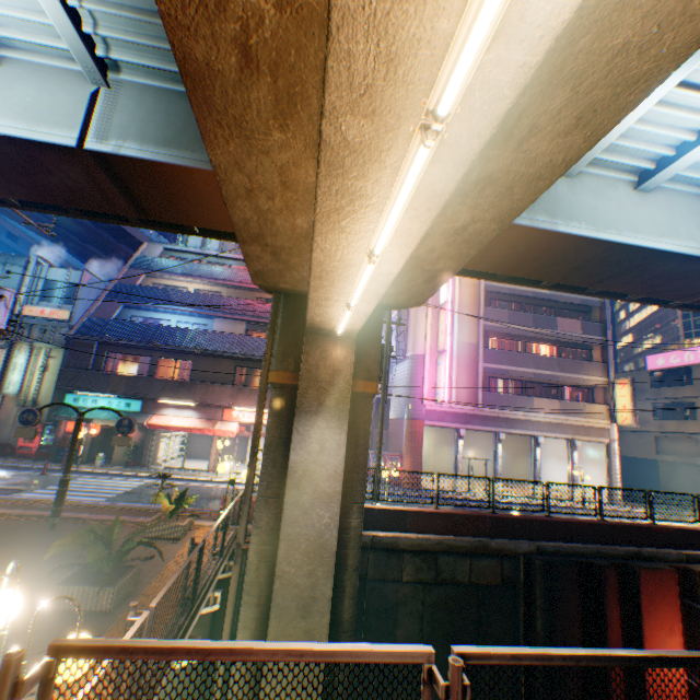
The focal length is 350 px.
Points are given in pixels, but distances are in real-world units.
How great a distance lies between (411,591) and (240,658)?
1181 centimetres

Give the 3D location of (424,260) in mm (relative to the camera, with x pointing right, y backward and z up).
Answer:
(1451, -6777, 1726)

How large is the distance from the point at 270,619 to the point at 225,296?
23630mm

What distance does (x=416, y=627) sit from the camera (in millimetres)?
11633

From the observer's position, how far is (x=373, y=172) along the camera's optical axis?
12.0 ft

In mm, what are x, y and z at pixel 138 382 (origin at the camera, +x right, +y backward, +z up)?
(-12680, -20969, -1933)

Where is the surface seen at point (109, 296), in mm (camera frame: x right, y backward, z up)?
(-16323, -23797, 3607)

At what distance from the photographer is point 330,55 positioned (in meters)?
2.54

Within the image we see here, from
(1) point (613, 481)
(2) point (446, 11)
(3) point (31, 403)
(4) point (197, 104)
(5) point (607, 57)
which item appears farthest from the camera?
(1) point (613, 481)

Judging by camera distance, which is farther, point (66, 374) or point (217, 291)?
point (217, 291)

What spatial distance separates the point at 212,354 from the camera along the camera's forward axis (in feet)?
74.0

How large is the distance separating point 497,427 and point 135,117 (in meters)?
25.1

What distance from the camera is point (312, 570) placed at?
9055mm

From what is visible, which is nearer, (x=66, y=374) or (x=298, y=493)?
(x=298, y=493)

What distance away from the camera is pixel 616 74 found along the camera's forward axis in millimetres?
3080

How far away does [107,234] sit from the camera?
44.7 metres

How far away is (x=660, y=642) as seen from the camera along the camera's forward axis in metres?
11.8

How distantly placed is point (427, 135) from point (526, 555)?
555 inches

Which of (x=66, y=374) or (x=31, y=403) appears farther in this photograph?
(x=31, y=403)

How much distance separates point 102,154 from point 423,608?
49.0 feet

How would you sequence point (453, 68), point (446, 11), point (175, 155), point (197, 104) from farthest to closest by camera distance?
1. point (175, 155)
2. point (197, 104)
3. point (453, 68)
4. point (446, 11)

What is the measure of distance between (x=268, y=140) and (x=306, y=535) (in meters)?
8.92

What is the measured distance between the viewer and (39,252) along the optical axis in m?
56.4
